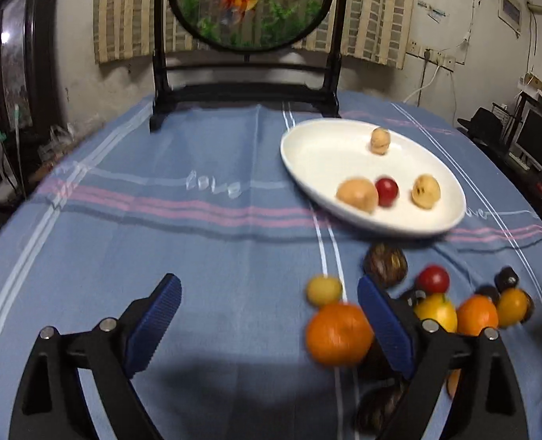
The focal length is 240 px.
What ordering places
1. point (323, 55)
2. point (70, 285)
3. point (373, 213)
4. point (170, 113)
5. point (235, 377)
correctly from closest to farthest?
1. point (235, 377)
2. point (70, 285)
3. point (373, 213)
4. point (170, 113)
5. point (323, 55)

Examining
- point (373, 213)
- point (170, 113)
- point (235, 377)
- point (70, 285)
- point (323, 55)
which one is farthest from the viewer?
point (323, 55)

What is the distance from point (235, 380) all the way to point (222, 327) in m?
0.040

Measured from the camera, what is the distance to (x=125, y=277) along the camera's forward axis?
170 millimetres

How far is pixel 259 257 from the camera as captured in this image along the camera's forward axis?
201 mm

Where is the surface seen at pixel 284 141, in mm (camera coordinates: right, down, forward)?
(17, -98, 291)

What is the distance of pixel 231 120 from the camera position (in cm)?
40.3

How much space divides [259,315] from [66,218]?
9.09 inches

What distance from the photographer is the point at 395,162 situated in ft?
1.079

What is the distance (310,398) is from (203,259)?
134 mm

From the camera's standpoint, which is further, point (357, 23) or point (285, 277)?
point (357, 23)

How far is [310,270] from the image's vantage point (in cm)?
19.7

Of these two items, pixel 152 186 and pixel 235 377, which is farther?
pixel 152 186

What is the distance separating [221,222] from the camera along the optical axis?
226 mm

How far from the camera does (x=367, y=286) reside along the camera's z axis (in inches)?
3.91

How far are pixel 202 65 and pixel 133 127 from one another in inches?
6.93

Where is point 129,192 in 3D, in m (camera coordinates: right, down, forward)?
(-0.162, -0.030, 0.242)

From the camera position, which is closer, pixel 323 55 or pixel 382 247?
pixel 382 247

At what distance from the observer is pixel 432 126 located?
47.3 centimetres

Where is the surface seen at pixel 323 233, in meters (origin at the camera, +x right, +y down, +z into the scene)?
(0.050, 0.013, 0.226)

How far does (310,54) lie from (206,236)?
1.043 m

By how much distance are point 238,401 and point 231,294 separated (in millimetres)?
80

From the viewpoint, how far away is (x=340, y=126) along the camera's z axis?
1.185 ft
